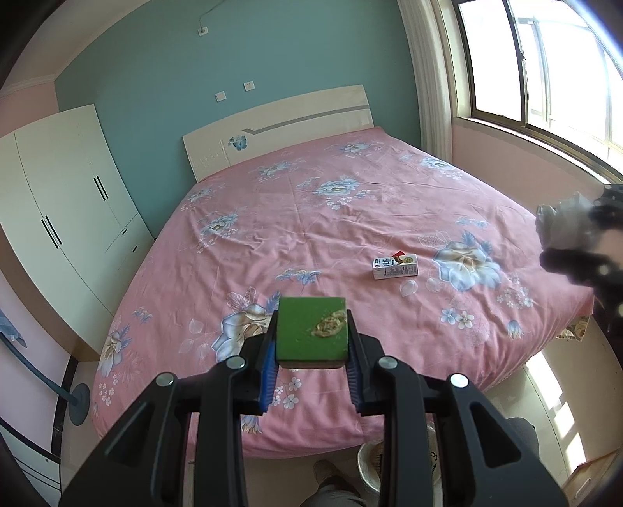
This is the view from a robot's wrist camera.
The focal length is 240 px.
The real-world distance between the gold emblem at (331, 325) and the spot at pixel (225, 268) is approximately 31.0 inches.
From the lens, the spot at pixel (400, 330) is about 19.2 inches away.
The z-distance from the camera to the gold emblem at (331, 325) is 3.8 inches.
The estimated distance from the spot at pixel (440, 156) to the spot at pixel (229, 91) is 81.1 inches.
In this image, the depth of the spot at pixel (232, 72) is roughly 62.3 inches.
Subtracting the depth of the spot at pixel (225, 268) from that of the spot at pixel (440, 156) gives 41.8 inches.
